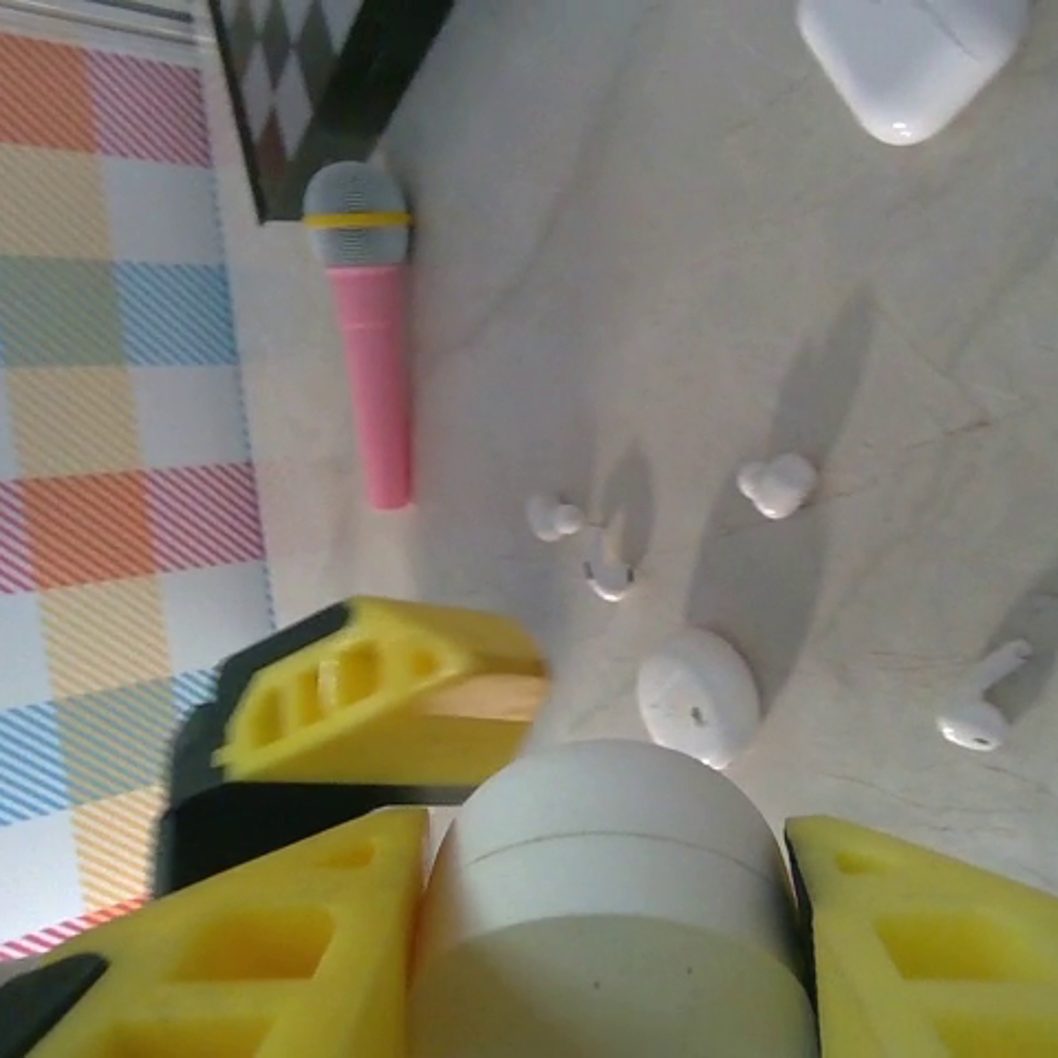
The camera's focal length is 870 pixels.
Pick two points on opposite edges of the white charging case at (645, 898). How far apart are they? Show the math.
Actual span ≈ 3.2 cm
Opposite edges: (428, 898), (783, 898)
Span in pixels = 783 − 428 = 355 px
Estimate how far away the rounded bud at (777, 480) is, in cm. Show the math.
Actual span ≈ 2.0 cm
Opposite edges: (754, 504), (801, 457)
Span in pixels = √((801 − 754)² + (504 − 457)²) = 66 px
Distance = focal length × actual span ÷ span in pixels = 870 × 2.0 ÷ 66 = 26.4 cm
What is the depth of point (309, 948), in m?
0.070
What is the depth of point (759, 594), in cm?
29.0
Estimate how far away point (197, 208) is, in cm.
75.6
